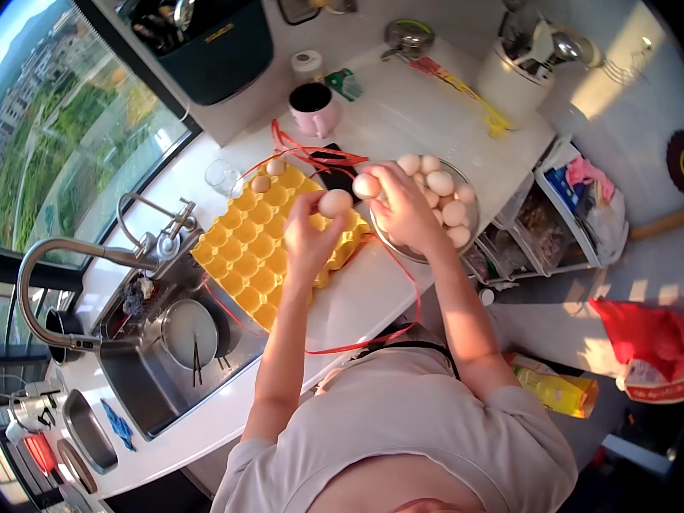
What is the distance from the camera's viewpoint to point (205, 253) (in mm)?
525

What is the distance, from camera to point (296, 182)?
532 millimetres

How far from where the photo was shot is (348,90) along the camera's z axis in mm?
549

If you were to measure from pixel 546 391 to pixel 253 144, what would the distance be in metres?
1.538

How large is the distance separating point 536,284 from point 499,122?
0.793 m

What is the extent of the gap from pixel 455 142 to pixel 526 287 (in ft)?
3.107

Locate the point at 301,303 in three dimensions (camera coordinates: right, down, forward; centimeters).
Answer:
(-5.5, 6.5, 35.8)

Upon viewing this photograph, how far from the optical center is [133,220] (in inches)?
24.75

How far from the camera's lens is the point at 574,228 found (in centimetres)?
51.2

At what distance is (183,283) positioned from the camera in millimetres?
758

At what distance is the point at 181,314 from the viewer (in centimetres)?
70.4

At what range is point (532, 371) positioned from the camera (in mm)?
1011

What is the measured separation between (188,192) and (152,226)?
19.6 cm

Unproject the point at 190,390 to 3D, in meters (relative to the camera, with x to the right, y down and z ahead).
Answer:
(-0.511, 0.460, 0.700)

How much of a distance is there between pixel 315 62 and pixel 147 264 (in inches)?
25.51

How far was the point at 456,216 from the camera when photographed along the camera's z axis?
1.470 ft

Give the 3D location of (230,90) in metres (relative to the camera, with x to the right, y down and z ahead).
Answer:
(-0.223, -0.341, 0.423)
